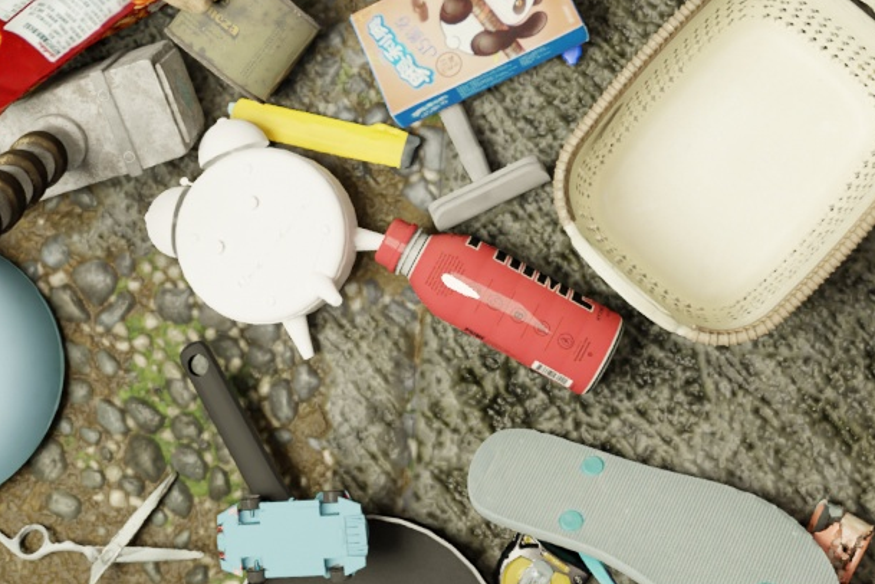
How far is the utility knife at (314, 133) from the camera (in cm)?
98.5
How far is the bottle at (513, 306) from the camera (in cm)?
92.4
